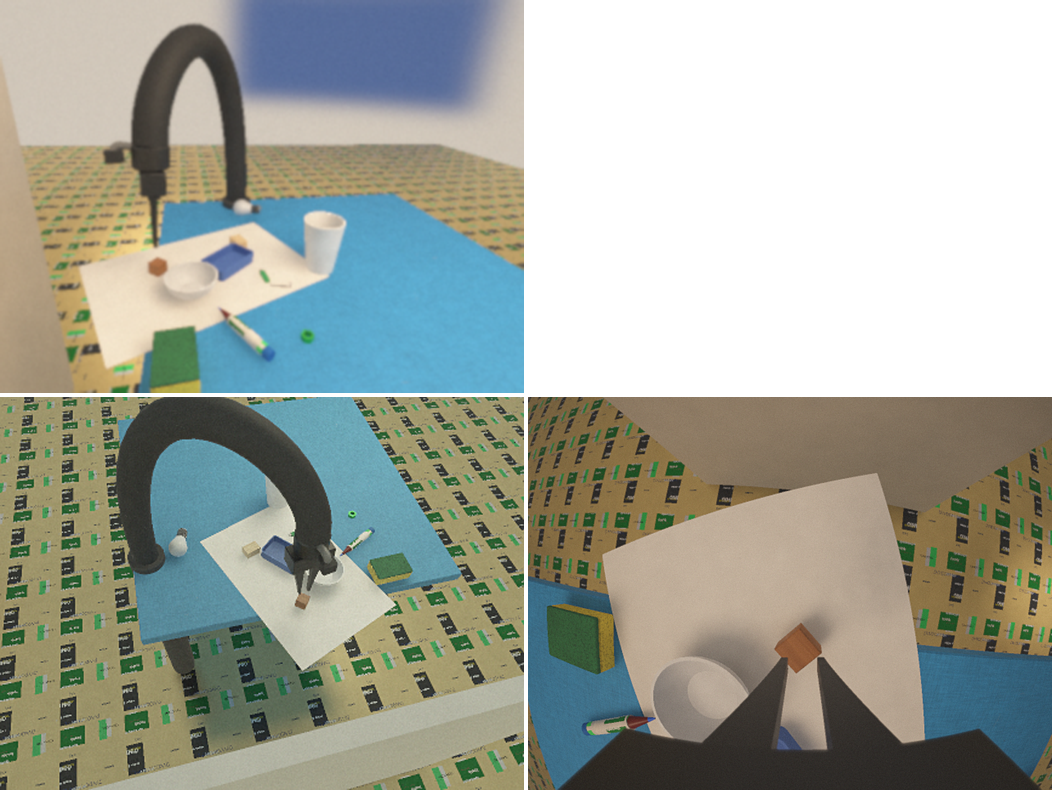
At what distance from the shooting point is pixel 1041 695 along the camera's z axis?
0.213 meters

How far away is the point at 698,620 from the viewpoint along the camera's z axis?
0.781 ft

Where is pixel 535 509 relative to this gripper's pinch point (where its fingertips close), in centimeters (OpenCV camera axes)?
(-153.5, -55.3, 87.3)

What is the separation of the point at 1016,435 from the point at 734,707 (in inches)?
23.42

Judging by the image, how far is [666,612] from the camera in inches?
9.47

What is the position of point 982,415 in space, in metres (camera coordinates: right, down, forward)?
(0.313, -0.289, 0.293)

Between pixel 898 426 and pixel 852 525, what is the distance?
1.142 feet

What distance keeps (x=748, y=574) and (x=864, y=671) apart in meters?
0.133

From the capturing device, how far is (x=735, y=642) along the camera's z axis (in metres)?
0.236

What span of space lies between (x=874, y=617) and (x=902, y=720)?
0.110 metres

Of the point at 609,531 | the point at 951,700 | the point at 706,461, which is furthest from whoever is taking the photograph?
the point at 609,531

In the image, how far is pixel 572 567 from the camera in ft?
3.370

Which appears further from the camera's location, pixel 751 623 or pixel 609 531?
pixel 609 531

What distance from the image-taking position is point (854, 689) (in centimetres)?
23.0

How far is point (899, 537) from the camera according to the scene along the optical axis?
90.3 centimetres

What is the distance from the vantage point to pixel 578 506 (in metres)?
1.009

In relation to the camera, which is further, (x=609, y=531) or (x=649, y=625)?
(x=609, y=531)

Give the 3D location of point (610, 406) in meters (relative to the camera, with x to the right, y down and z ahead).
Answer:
(-0.963, -1.002, 0.971)

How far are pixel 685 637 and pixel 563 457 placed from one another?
1633 millimetres

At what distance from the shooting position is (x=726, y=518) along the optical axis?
0.758ft

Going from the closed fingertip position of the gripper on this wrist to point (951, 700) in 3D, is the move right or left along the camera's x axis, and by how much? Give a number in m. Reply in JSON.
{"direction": "right", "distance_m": 0.155}

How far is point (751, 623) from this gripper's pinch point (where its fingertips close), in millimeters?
78

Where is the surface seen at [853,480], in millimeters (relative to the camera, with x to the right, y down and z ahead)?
(56, -100, 220)

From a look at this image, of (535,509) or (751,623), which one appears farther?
(535,509)

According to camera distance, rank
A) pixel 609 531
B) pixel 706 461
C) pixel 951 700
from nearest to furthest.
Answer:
pixel 951 700
pixel 706 461
pixel 609 531

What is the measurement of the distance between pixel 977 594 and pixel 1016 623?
268mm
